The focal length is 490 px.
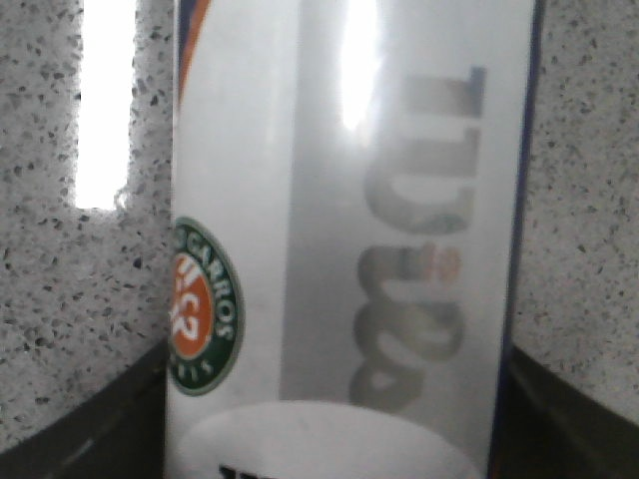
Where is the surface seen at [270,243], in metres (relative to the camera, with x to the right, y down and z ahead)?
(-0.007, 0.003, 0.078)

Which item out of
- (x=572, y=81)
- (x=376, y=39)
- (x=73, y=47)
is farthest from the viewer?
(x=572, y=81)

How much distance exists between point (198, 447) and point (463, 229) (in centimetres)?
5.2

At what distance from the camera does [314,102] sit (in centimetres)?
7.5

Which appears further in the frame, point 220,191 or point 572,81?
point 572,81

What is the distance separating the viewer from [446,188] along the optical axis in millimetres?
79

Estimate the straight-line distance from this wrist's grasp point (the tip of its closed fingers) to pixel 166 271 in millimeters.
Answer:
55

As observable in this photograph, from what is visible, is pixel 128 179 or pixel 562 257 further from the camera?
pixel 562 257

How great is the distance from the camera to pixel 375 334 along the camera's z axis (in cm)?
7.9

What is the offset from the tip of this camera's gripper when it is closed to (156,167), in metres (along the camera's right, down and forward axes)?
(-0.047, -0.049, 0.018)

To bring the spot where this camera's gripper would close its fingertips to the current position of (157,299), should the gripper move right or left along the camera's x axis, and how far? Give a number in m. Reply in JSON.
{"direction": "left", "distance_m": 0.048}

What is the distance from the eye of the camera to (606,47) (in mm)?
163

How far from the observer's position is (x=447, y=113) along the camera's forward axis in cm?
7.7

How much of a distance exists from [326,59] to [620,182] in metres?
0.141

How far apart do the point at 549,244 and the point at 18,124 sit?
0.162 meters

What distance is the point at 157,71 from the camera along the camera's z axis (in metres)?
0.131

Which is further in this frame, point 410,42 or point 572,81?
point 572,81

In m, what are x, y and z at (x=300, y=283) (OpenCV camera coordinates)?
(-0.003, 0.009, 0.078)

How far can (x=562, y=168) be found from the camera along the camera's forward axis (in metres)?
0.164

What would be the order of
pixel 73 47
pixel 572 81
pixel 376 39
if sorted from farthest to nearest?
pixel 572 81
pixel 73 47
pixel 376 39

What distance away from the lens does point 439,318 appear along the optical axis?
0.081 metres

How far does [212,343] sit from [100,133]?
75 millimetres

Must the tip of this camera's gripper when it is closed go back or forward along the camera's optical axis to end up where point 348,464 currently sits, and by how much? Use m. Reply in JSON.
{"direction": "back", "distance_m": 0.036}

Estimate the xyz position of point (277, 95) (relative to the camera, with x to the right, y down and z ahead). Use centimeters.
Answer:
(-0.6, -2.0, 7.5)

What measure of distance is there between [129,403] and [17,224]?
72mm

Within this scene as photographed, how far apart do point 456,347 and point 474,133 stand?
36 millimetres

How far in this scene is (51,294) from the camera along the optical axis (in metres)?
0.134
